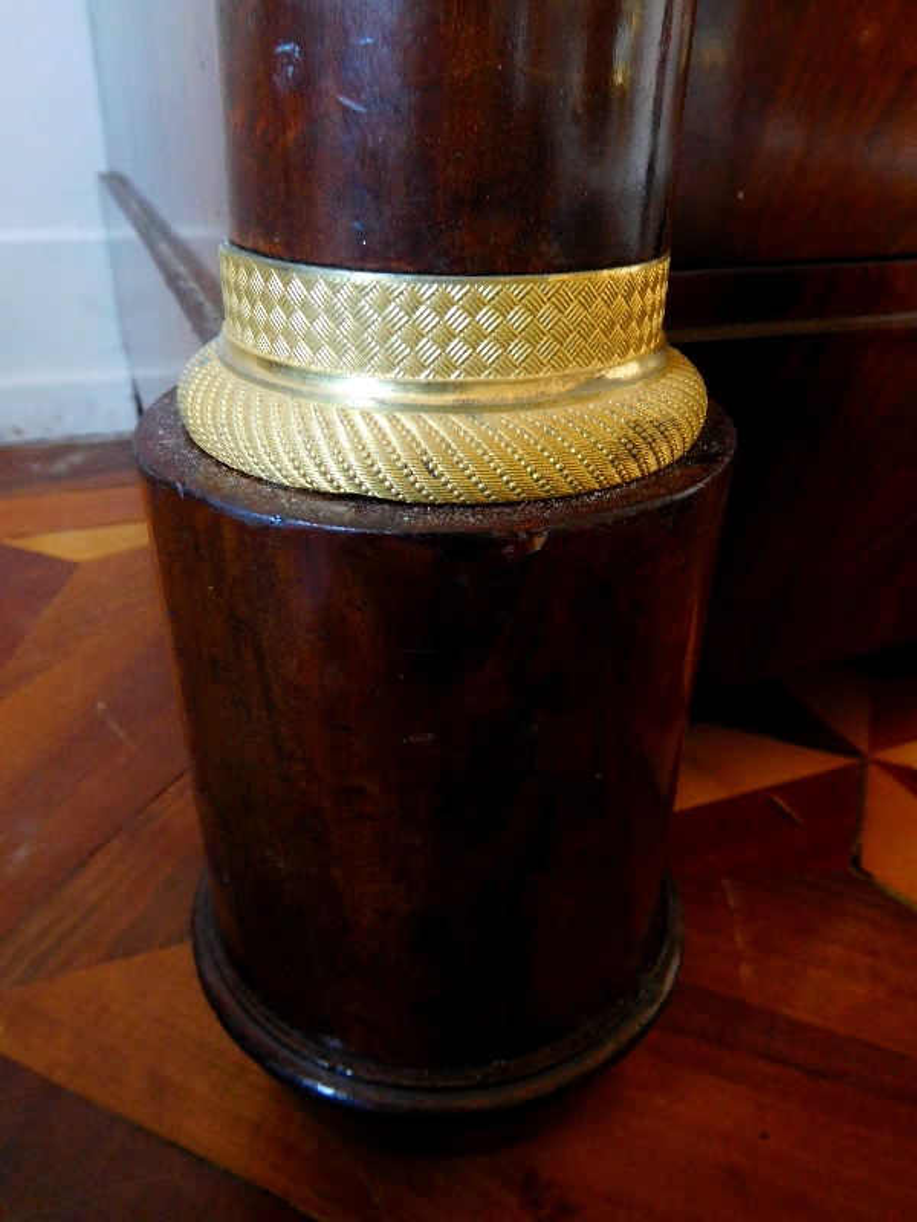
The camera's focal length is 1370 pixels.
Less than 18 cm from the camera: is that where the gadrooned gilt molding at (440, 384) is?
no
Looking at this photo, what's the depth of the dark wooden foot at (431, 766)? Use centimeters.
Somewhere near 27.5 cm.
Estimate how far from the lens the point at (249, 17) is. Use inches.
Depth: 9.9 in.
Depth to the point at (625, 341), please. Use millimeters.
276 mm.
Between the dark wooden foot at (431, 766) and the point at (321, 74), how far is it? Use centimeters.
It comes to 13.2 cm.
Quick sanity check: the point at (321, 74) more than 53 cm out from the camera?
no
